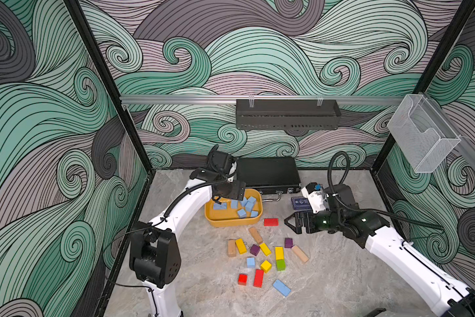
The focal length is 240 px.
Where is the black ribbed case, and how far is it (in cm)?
(253, 171), 118.1 cm
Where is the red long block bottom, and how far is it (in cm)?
(258, 273), 88.1 cm
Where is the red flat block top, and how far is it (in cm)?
(266, 221), 103.9 cm
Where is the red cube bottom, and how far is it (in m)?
(242, 279), 0.867 m
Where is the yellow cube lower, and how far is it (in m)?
(266, 266), 0.884 m
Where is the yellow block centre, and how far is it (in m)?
(264, 248), 0.942 m
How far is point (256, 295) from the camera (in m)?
0.839
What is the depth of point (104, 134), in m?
0.918
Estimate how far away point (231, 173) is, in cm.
78.5
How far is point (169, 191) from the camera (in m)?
1.151
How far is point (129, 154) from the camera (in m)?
1.096
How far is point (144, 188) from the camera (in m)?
1.218
